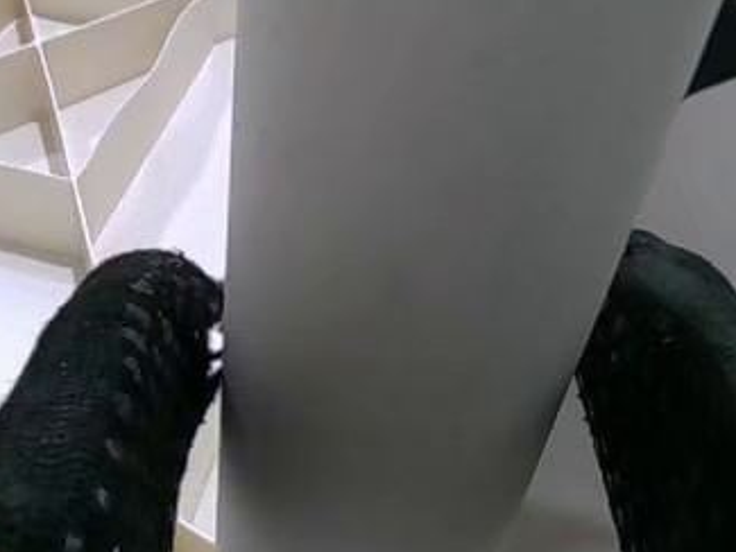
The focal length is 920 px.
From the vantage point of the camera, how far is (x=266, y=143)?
73mm

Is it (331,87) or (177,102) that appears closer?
(331,87)

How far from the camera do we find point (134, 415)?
0.07 metres

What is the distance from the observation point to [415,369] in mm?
78

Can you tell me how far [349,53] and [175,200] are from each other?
24.2 cm

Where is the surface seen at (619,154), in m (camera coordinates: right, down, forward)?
(0.019, -0.009, 0.069)

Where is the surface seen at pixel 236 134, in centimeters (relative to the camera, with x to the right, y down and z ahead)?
(-1.1, -1.2, 7.7)

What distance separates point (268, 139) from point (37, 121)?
0.895 feet

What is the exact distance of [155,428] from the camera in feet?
0.25

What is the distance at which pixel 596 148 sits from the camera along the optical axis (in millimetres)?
68

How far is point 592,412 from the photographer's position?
0.09 metres

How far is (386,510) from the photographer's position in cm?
9.0

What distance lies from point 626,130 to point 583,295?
0.02 metres

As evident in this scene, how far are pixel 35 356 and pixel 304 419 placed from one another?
0.082ft

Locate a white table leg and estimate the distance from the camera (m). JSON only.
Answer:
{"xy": [483, 179], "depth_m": 0.067}

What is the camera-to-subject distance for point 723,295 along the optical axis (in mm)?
83

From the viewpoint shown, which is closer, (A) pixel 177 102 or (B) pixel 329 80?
(B) pixel 329 80

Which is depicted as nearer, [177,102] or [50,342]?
[50,342]
